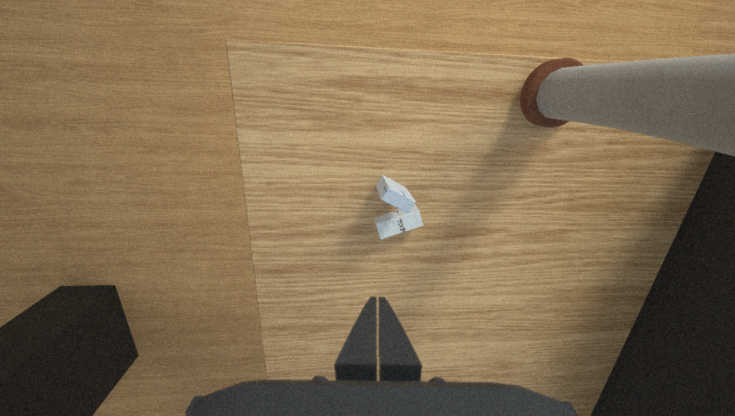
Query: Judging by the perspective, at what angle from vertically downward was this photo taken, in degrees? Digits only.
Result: 22
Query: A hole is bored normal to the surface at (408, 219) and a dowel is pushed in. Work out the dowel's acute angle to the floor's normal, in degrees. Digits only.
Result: 1
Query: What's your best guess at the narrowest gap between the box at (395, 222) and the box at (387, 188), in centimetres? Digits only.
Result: 1.9
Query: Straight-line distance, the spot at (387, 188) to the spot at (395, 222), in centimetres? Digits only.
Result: 7.9
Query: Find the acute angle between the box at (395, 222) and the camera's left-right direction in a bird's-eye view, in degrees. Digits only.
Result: 18
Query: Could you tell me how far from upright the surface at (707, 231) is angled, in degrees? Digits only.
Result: 0
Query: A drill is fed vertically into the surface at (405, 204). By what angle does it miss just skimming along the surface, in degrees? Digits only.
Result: 90
